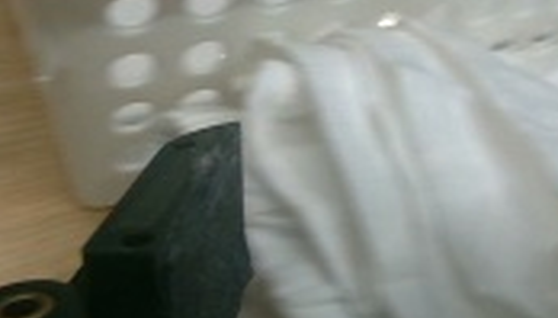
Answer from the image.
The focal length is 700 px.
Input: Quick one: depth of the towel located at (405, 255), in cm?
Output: Somewhere near 11.3 centimeters.
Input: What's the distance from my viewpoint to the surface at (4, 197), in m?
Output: Close to 0.183 meters.
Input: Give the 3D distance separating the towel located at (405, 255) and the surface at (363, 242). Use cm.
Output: The distance is about 0.7 centimeters.
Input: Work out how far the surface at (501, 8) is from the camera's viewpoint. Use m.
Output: Its depth is about 0.175 meters.
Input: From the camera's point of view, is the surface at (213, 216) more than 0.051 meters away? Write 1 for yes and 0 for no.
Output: 1
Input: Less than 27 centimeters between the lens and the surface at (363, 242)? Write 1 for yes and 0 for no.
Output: 1
